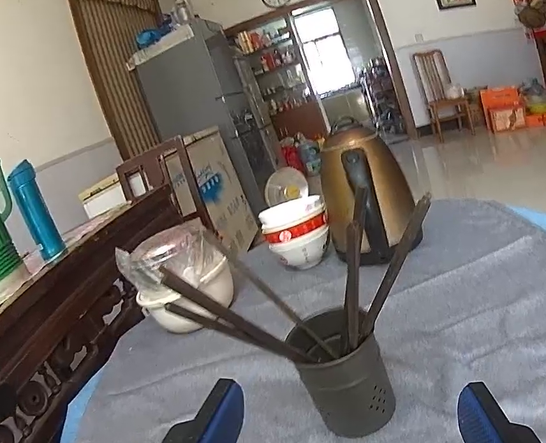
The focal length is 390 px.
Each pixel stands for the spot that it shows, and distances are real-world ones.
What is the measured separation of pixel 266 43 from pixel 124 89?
7.612 feet

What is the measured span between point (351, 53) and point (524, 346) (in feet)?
16.023

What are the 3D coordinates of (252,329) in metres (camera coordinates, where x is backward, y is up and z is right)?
(-0.272, -0.076, -0.015)

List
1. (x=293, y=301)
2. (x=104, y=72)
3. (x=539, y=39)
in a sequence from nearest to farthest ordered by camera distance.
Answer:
(x=293, y=301)
(x=104, y=72)
(x=539, y=39)

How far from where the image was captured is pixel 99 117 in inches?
97.65

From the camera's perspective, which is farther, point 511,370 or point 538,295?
point 538,295

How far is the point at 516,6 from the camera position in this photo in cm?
366.4

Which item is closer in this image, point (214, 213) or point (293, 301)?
point (293, 301)

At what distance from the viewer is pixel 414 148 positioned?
13.113ft

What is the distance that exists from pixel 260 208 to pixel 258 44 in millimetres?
2545

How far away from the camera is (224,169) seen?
2.709 meters

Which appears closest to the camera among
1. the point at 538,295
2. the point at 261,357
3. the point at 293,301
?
the point at 538,295

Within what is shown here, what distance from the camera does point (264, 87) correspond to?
15.355ft

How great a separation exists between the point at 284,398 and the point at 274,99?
15.216 ft

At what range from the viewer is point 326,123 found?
471.6 centimetres

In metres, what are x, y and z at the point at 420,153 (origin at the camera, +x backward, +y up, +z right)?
(-3.736, 0.717, 1.460)

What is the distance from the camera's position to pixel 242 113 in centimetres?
335.5

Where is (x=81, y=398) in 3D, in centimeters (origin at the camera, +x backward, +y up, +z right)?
(-56.9, -28.3, -34.5)

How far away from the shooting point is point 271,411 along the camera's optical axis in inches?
15.52

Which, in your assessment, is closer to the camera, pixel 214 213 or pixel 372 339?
pixel 372 339

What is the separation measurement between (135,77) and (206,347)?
3.027m

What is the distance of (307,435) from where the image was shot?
1.119 ft

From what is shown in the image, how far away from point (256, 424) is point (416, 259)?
0.353 m
